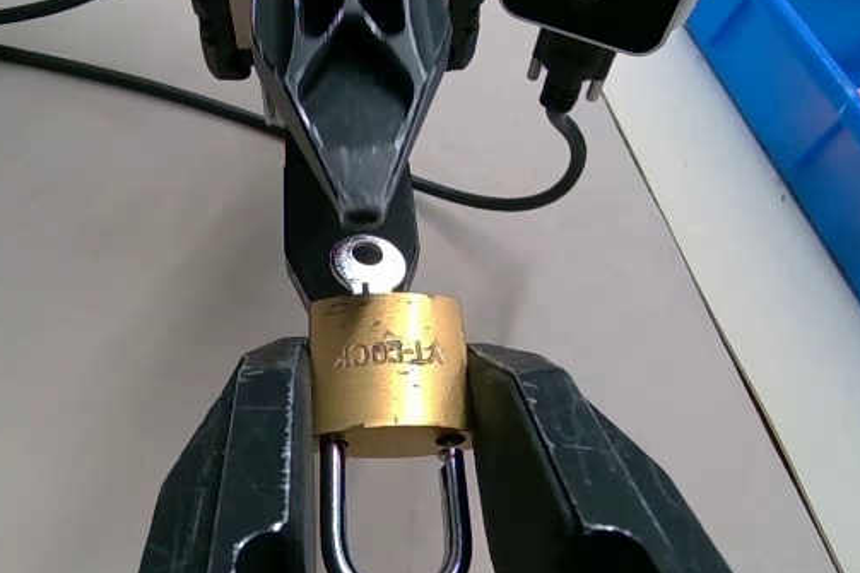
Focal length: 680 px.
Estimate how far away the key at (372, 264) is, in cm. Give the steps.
True size ≈ 1.3 cm
Endpoints: (330, 264), (406, 264)
Size in the image = 406 - 330 = 76 px
Distance from the camera = focal length * true size / size in the image = 680 * 1.3 / 76 = 11.6 cm
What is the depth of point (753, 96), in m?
0.426
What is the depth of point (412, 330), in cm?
10.1
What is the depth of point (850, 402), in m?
0.304
